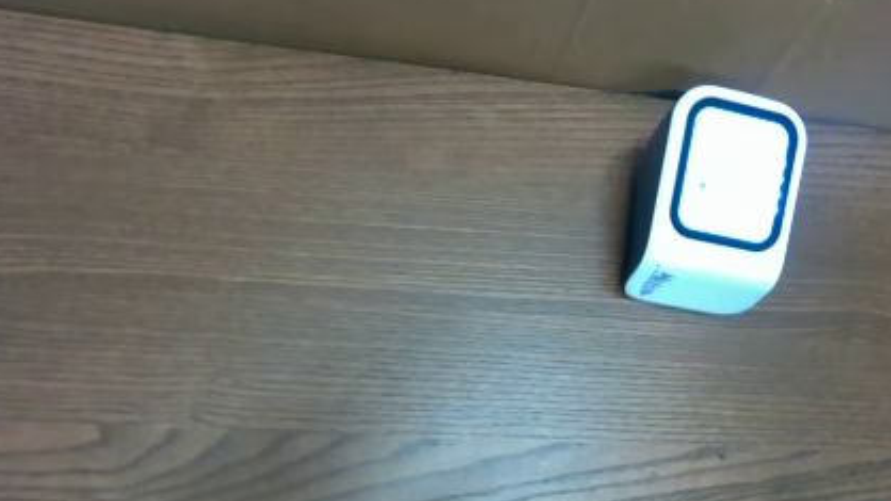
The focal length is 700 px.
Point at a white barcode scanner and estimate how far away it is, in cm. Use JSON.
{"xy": [717, 184], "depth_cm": 41.7}
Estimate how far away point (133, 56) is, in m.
0.437
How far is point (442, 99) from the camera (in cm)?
47.6
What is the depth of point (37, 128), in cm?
41.4
